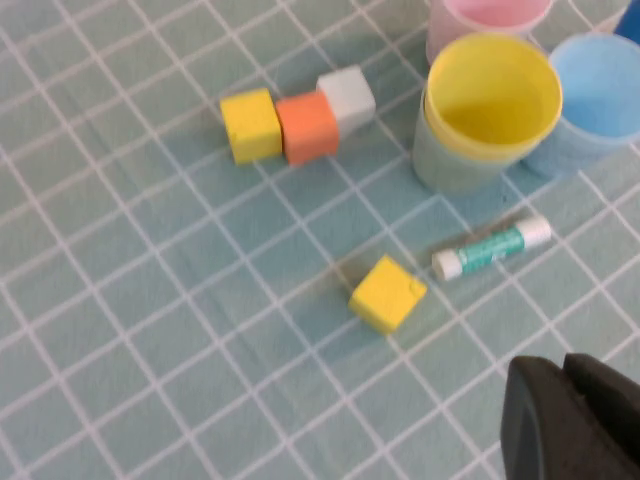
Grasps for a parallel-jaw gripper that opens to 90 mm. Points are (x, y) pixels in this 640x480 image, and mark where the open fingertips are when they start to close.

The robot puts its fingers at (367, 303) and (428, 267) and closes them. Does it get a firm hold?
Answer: No

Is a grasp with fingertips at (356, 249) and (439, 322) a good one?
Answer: Yes

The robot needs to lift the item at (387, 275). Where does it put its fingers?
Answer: [[350, 274], [416, 328]]

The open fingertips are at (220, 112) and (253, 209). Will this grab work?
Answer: No

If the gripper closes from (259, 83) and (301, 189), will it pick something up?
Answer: Yes

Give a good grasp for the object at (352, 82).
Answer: [[274, 95], [309, 170]]

